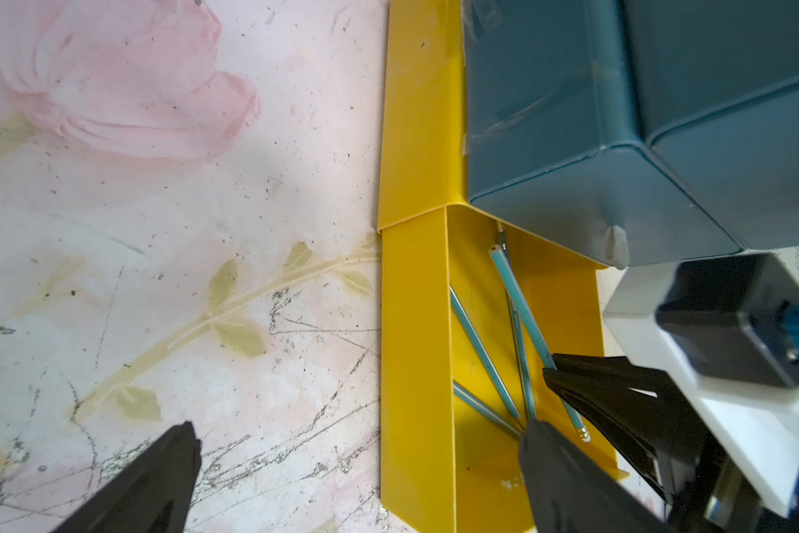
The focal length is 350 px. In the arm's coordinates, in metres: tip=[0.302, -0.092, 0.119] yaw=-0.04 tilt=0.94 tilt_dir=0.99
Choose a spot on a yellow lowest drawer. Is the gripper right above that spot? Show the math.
Yellow lowest drawer: at (451, 473)
Going straight down, the gripper lands at: (244, 406)
Error right in the picture ≈ 0.084 m
Error up in the picture ≈ -0.028 m
Picture right, in the arm's axes = (cos(yaw), sin(yaw)) = (cos(-0.04), sin(-0.04)) = (0.999, -0.040)
Picture up, in the arm's axes = (-sin(yaw), cos(yaw)) = (0.040, 0.999)
Move = error right × picture right + error up × picture up = 0.084 × (0.999, -0.040) + (-0.028) × (0.040, 0.999) = (0.083, -0.031) m
New position = tip + move = (0.302, -0.092) + (0.083, -0.031) = (0.385, -0.123) m
Length of the move = √(0.083² + (-0.031)²) = 0.089 m
Lined up (within 0.02 m)? 0.089 ≥ 0.02, so no
